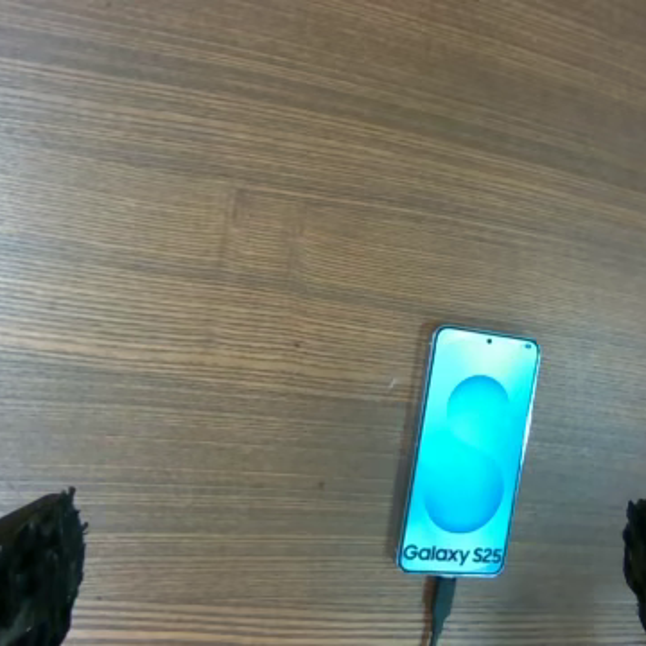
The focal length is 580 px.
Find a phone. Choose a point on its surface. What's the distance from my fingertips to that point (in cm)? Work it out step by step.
Where the fingertips would meet: at (359, 530), depth ~ 9.5 cm
Phone: at (481, 361), depth ~ 34.2 cm
Ahead = object depth - fingertip depth = 34.2 - 9.5 = 24.7 cm
Right of the fingertips ~ 6.9 cm
Down from the fingertips ~ -1.2 cm
Total distance = sqrt(ahead**2 + right**2 + down**2) = sqrt(24.7**2 + 6.9**2 + (-1.2)**2) = 25.7 cm
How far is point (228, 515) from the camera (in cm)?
31.4
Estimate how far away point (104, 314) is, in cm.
29.1
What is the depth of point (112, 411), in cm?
29.4
